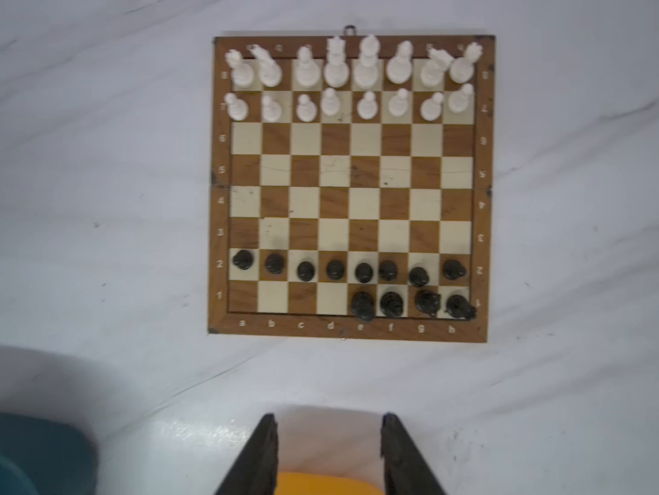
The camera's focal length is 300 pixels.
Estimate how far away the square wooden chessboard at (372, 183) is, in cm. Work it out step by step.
Real size ~ 23.9 cm
Opposite edges: (210, 179), (492, 186)
Size in the image = sqrt((492 - 210)**2 + (186 - 179)**2) = 282 px
Depth = focal length * real size / size in the image = 300 * 23.9 / 282 = 25.4 cm
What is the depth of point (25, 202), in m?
0.288
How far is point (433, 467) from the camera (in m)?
0.273
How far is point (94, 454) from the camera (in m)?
0.284
